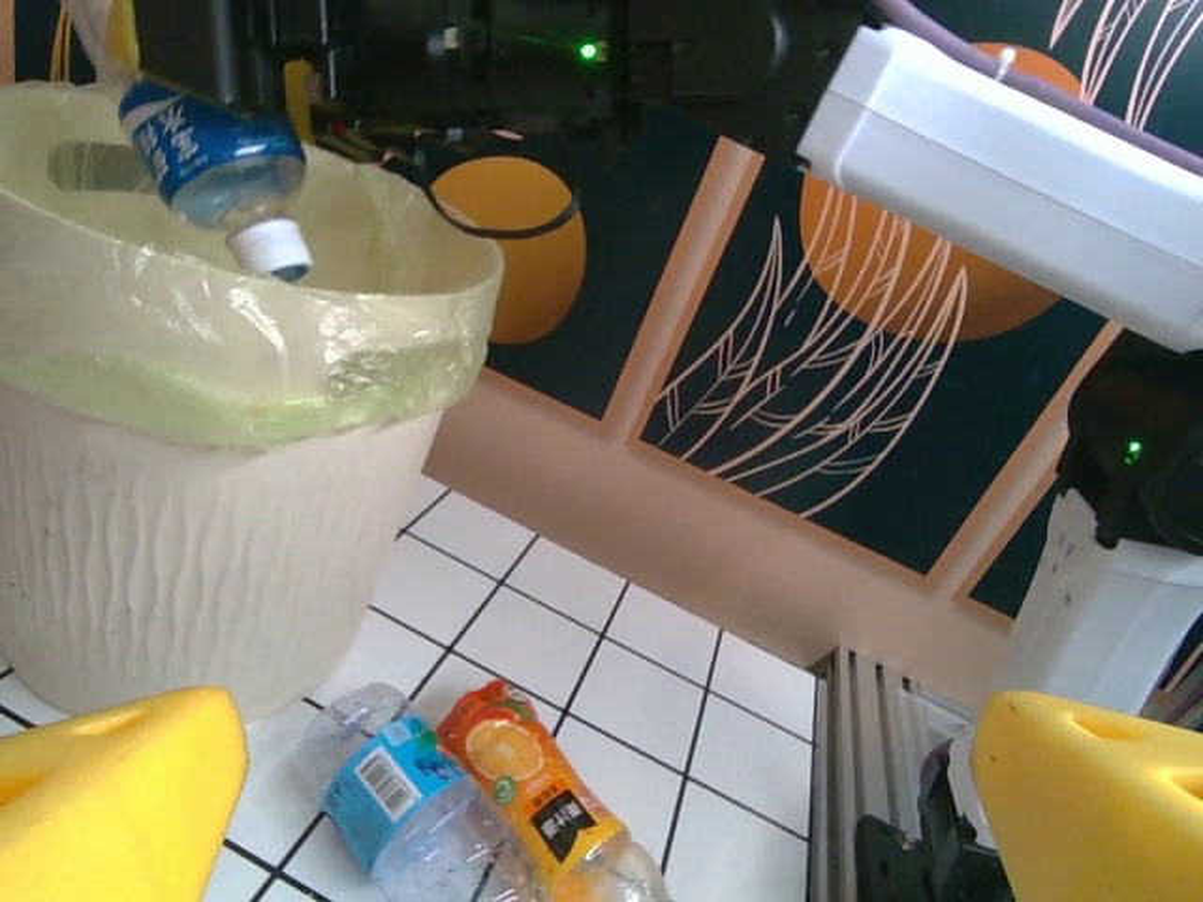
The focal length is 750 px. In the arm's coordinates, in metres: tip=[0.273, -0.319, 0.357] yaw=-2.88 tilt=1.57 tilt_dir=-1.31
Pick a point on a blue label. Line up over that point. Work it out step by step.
Blue label: pixel (203, 153)
Spot straight below the gripper: below the image
Gap right in the image ≈ -0.167 m
Gap up in the image ≈ 0.245 m
Image right, in the arm's axes = (cos(yaw), sin(yaw)) = (cos(-2.88), sin(-2.88)) = (-0.966, -0.259)
Image up, in the arm's axes = (-sin(yaw), cos(yaw)) = (0.259, -0.966)
Move = gap right × image right + gap up × image up = -0.167 × (-0.966, -0.259) + 0.245 × (0.259, -0.966) = (0.225, -0.193) m
New position = tip + move = (0.273, -0.319) + (0.225, -0.193) = (0.498, -0.512) m
Distance to move = √(0.225² + (-0.193)²) = 0.296 m
Lined up before moving (within 0.02 m)? 0.296 ≥ 0.02, so no
